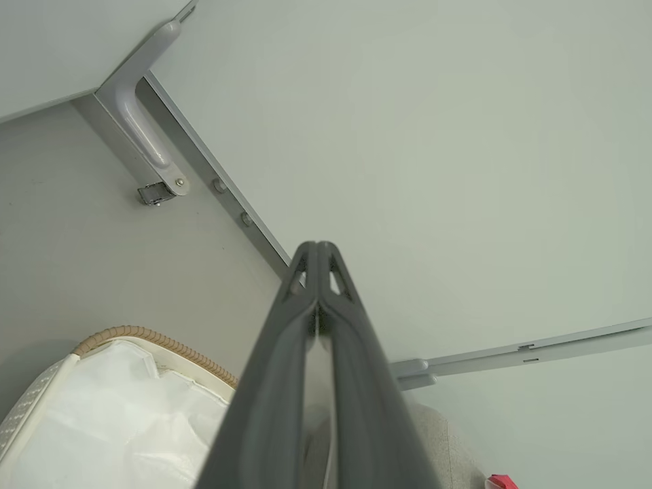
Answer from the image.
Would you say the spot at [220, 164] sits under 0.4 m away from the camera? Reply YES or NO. NO
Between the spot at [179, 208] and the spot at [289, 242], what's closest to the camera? Should be the spot at [179, 208].
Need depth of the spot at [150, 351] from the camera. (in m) Roughly 0.386 m from the viewpoint.
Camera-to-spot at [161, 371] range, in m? The camera is 0.413 m from the spot at [161, 371].
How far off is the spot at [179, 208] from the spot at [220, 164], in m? Just about 0.122 m.
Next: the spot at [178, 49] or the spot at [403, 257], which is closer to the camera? Pretty sure it's the spot at [178, 49].
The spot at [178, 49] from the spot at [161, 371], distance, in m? Around 0.520 m, point to point.
